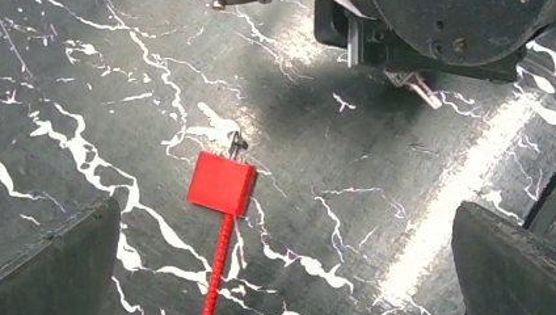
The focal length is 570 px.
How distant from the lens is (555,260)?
100mm

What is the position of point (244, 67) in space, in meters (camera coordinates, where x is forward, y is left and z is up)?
(0.355, 0.021, 0.056)

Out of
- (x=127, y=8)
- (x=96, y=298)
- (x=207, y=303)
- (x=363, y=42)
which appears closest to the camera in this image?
(x=96, y=298)

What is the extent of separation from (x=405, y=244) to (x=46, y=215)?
0.218 meters

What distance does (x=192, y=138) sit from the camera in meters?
0.351

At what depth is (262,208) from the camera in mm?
345

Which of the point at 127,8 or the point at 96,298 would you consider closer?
the point at 96,298

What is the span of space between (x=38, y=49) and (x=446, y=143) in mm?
262

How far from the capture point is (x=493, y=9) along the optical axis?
0.401ft

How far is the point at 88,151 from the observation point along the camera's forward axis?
1.151 ft

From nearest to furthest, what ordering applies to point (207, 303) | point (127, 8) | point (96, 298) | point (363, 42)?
point (96, 298)
point (363, 42)
point (207, 303)
point (127, 8)

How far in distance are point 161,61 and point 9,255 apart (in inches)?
10.47

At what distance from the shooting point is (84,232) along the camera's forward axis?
0.128m

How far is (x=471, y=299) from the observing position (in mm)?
134

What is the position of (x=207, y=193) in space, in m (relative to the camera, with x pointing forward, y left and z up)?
(0.327, 0.040, -0.021)

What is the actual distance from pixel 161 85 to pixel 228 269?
0.120 m

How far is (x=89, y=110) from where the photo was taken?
0.354 meters

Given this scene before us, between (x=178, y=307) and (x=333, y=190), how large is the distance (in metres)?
0.115

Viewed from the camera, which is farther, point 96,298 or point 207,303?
point 207,303

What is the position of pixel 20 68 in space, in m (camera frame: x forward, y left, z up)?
(0.358, 0.162, 0.056)

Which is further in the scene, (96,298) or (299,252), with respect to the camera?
(299,252)

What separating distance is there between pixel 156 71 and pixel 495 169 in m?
0.218

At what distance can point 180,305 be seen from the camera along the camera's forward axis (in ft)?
1.112
